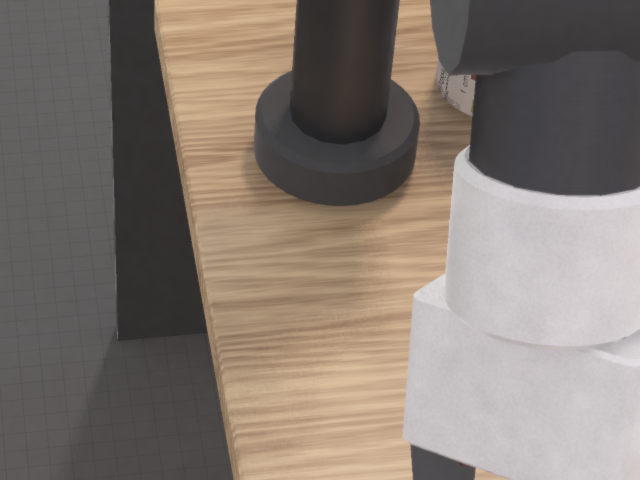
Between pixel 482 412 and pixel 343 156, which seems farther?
pixel 343 156

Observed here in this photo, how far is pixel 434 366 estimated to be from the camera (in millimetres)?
624

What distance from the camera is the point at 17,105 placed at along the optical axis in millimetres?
2134

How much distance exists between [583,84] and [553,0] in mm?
32

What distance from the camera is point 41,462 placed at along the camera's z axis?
1780 mm

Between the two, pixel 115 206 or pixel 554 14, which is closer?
pixel 554 14

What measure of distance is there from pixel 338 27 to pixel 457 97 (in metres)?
0.153

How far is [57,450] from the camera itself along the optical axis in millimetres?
1791

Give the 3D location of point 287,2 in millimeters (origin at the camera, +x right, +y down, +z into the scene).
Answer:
(-22, -161, 1262)

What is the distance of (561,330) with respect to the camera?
22.82 inches

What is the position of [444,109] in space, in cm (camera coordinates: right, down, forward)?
(8.0, -8.4, 119.5)

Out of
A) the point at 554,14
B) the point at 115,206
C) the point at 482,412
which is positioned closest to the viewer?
the point at 554,14

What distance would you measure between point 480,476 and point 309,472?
0.298ft

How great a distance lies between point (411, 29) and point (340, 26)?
206 mm

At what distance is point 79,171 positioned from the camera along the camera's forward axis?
6.770ft

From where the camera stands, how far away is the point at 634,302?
0.587m

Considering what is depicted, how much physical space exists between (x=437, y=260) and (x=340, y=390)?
0.387 ft

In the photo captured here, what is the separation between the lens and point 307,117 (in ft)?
3.636

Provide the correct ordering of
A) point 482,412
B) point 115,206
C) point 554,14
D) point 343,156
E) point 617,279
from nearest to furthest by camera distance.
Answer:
point 554,14 → point 617,279 → point 482,412 → point 343,156 → point 115,206

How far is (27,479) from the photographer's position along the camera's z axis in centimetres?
176.5

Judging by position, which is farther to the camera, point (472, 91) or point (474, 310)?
point (472, 91)

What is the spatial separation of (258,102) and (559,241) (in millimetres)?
589

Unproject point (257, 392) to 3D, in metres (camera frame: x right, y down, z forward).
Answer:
(-0.034, 0.083, 1.021)
